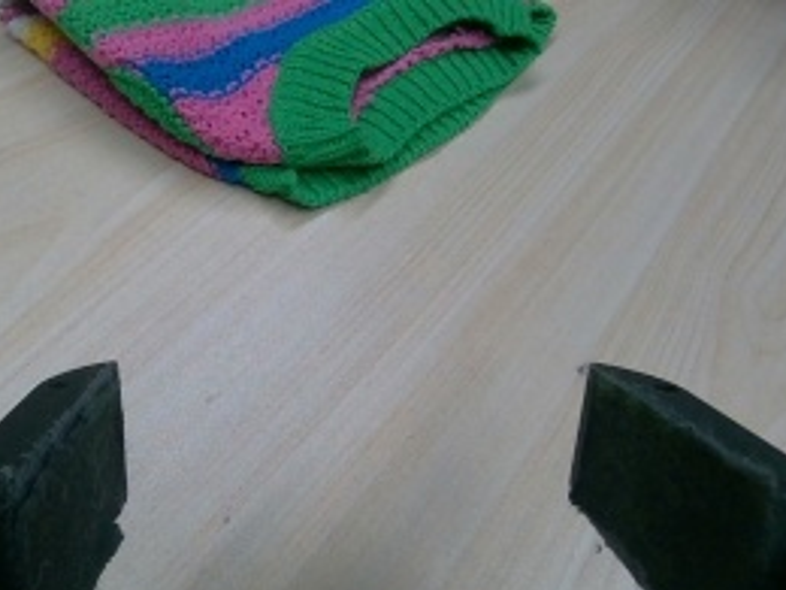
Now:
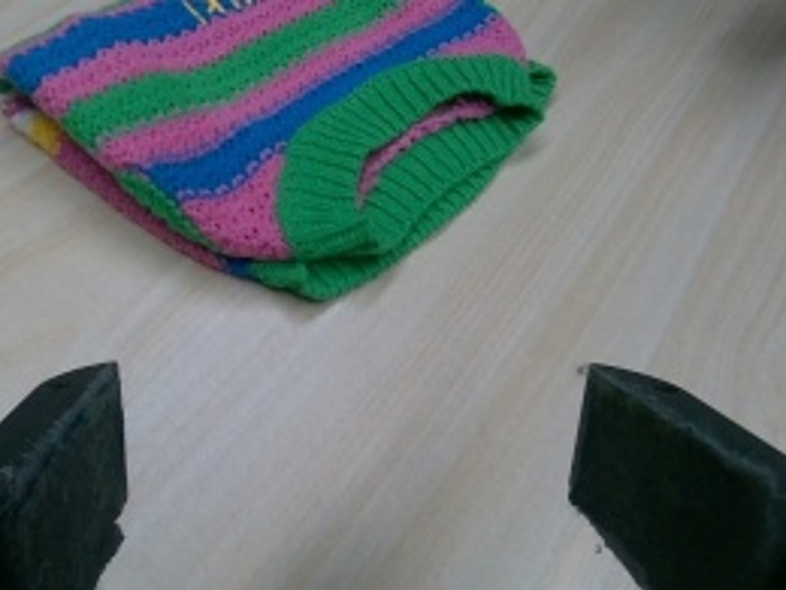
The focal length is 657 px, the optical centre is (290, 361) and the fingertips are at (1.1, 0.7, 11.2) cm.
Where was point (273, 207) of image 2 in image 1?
[266, 112]
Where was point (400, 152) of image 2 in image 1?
[396, 75]
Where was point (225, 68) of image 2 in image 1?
out of view
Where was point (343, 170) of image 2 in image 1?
[337, 83]
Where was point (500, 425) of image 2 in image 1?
[484, 331]
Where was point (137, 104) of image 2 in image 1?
[134, 6]
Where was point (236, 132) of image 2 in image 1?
[233, 42]
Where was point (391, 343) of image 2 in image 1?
[379, 251]
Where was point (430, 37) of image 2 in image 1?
out of view
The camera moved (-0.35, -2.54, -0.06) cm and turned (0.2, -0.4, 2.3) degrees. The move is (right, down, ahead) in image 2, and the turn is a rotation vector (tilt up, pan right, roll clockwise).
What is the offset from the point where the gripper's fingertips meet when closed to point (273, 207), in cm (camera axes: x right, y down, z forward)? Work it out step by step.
Match in image 1: (266, 112)
Lens distortion: small
With the camera's turn undone = (266, 112) rotated by (-0.2, 0.4, -2.3) degrees = (261, 116)
Disparity in y = 116 − 207 = -91 px
Pixels from centre = 116 − 361 = -245 px
Depth = (focal length × move down − pixels from centre × move ahead) ÷ disparity = (657 × (-2.54) − (-245) × (-0.06)) ÷ (-91) = (-1668.78 − 14.7) ÷ (-91) = -1683.48 ÷ (-91) = 18.5 cm
Right of the camera = (x − centre x) × depth ÷ focal length = (273 − 290) × 18.5 ÷ 657 = -0.5 cm
Down from the camera = (y − centre y) × depth ÷ focal length = (207 − 361) × 18.5 ÷ 657 = -4.3 cm
From the fingertips = (right, down, depth) − fingertips = (-0.5, -4.3, 18.5) − (1.1, 0.7, 11.2) = (-1.6, -5.0, 7.3) cm
If I closed now, would that point be between the fingertips? no
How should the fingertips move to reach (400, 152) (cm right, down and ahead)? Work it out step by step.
Match in image 1: (396, 75)
Lens distortion: small
With the camera's turn undone = (396, 75) rotated by (-0.2, 0.4, -2.3) degrees = (389, 73)
Disparity in y = 73 − 152 = -79 px
Pixels from centre = 73 − 361 = -288 px
Depth = (focal length × move down − pixels from centre × move ahead) ÷ disparity = (657 × (-2.54) − (-288) × (-0.06)) ÷ (-79) = (-1668.78 − 17.28) ÷ (-79) = -1686.06 ÷ (-79) = 21.3 cm
Right of the camera = (x − centre x) × depth ÷ focal length = (400 − 290) × 21.3 ÷ 657 = 3.6 cm
Down from the camera = (y − centre y) × depth ÷ focal length = (152 − 361) × 21.3 ÷ 657 = -6.8 cm
From the fingertips = (right, down, depth) − fingertips = (3.6, -6.8, 21.3) − (1.1, 0.7, 11.2) = (2.5, -7.5, 10.1) cm
If I closed now, would that point be between the fingertips? no
